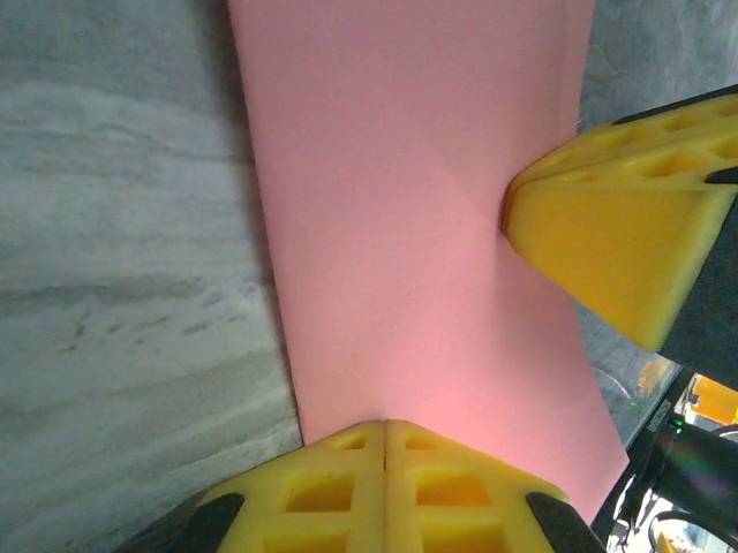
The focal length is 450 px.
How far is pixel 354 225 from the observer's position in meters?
0.072

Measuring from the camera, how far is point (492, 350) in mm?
118

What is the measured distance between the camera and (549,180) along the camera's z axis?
3.72 inches

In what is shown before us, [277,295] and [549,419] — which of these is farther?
[549,419]

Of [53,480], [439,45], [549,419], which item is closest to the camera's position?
[53,480]

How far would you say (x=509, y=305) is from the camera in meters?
0.118

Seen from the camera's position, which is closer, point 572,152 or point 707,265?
point 707,265

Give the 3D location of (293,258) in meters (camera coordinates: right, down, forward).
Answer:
(-0.012, -0.003, 0.066)

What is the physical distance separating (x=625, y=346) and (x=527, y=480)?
0.624ft

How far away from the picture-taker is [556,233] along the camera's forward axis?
9.4 cm

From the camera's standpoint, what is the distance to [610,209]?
8.4 cm

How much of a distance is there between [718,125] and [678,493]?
331 millimetres

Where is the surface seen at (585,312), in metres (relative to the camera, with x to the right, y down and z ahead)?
(0.078, 0.013, 0.167)

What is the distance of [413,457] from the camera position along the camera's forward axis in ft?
0.239

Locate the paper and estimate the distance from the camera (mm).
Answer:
(414, 230), 84 mm

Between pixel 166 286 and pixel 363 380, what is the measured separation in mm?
42

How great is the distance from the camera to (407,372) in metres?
0.094

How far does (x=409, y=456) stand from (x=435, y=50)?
6.7cm
